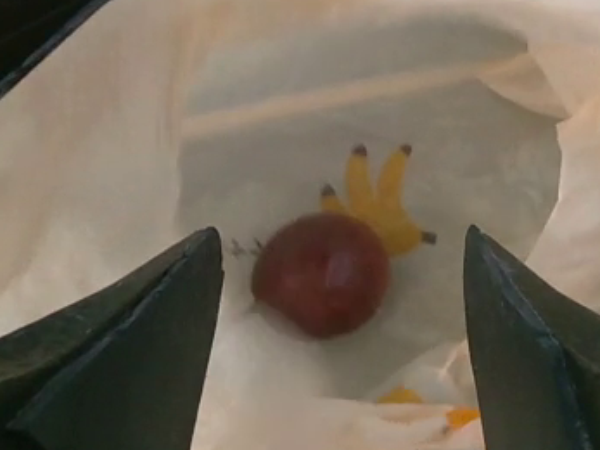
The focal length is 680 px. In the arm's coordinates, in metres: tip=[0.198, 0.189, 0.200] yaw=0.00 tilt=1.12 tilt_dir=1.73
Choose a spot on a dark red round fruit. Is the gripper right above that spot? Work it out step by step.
Dark red round fruit: at (319, 274)
Where the gripper would land: (482, 286)
Offset right in the picture: about -0.070 m
Offset up in the picture: about 0.005 m
Picture right, in the arm's axes = (cos(yaw), sin(yaw)) = (cos(0.00), sin(0.00)) = (1.000, 0.000)
Picture up, in the arm's axes = (-sin(yaw), cos(yaw)) = (0.000, 1.000)
Move = offset right * picture right + offset up * picture up = -0.070 * (1.000, 0.000) + 0.005 * (0.000, 1.000) = (-0.070, 0.005) m
Goal = tip + move = (0.198, 0.189) + (-0.070, 0.005) = (0.128, 0.194) m
Distance to move = sqrt((-0.070)^2 + 0.005^2) = 0.070 m
Lined up (within 0.02 m)? 0.070 >= 0.02, so no
